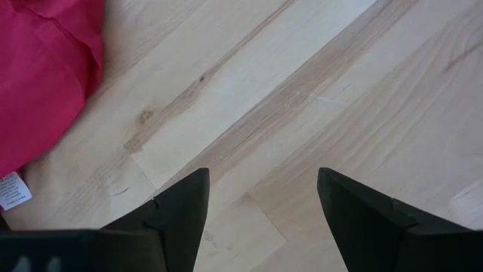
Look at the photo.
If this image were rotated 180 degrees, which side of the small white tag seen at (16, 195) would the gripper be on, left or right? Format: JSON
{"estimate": "left"}
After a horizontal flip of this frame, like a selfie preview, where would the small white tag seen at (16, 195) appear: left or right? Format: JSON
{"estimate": "right"}
